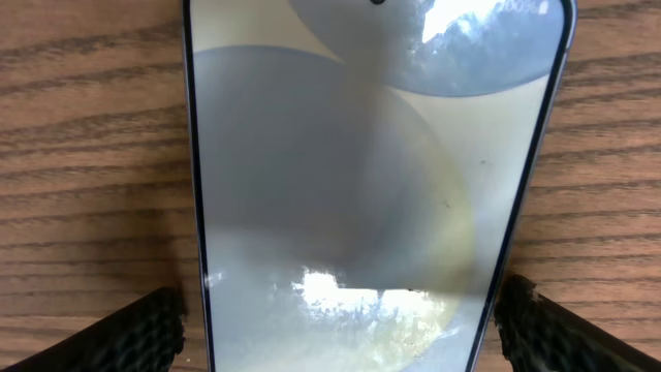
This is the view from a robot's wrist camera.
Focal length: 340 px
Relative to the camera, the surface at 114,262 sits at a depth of 10 cm.
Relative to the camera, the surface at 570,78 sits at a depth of 7 cm.
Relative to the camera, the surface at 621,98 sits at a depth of 8 cm.
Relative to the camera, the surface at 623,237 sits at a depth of 9 cm.
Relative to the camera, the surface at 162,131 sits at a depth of 8 cm.
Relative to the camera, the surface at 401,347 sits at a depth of 10 cm.
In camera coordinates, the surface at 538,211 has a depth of 9 cm.
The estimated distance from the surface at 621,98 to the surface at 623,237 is 4 cm.
